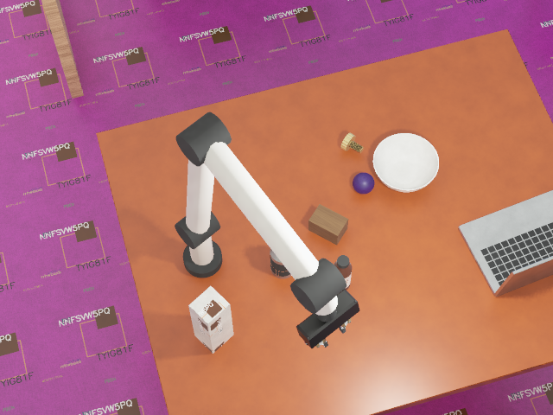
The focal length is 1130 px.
Query: Say which is nearer to the lens: the block at pixel <327, 224> or point <0, 414>.
Result: The block at pixel <327, 224>.
Query: Is the box at pixel <212, 319> at a shallower depth than the bowl at pixel <405, 162>? Return a boolean.
Result: True
Query: Find the depth of the bolt at pixel <351, 143>.
Result: ~296 centimetres.
Query: Which is closer: point <143, 339>, point <491, 244>?
Result: Point <491, 244>.
Query: Range to point <320, 341>?
Result: ~233 centimetres.
Query: Please estimate how far the box at pixel <212, 319> lies from the bolt at pixel <351, 143>.
Result: ~67 centimetres.
Query: Which of point <403, 27> and point <526, 257> is at the greater distance from the camera?
Result: Point <403, 27>.
Query: How far away does point <302, 131> sit from the point where this was shot?
Result: ~301 centimetres.
